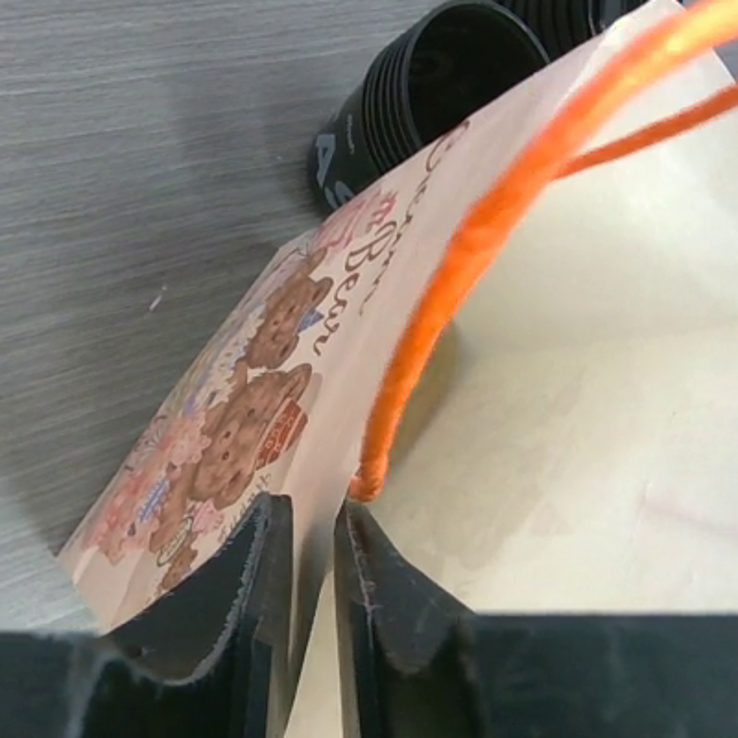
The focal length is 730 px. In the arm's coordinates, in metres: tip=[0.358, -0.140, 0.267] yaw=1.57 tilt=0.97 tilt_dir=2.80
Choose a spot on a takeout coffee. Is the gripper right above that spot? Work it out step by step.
Takeout coffee: pixel (445, 76)
Where the gripper would land: (310, 509)
Offset right in the image: about 0.153 m
Offset up in the image: about 0.197 m
Image right, in the arm's axes = (cos(yaw), sin(yaw)) = (cos(1.57), sin(1.57)) = (0.001, 1.000)
Image up, in the arm's axes = (-sin(yaw), cos(yaw)) = (-1.000, 0.001)
Move = offset right * image right + offset up * image up = 0.153 * (0.001, 1.000) + 0.197 * (-1.000, 0.001) = (-0.197, 0.153) m
Goal = tip + move = (0.358, -0.140) + (-0.197, 0.153) = (0.161, 0.013) m
Length of the move = sqrt((-0.197)^2 + 0.153^2) = 0.249 m
Lined up (within 0.02 m)? 0.249 >= 0.02, so no
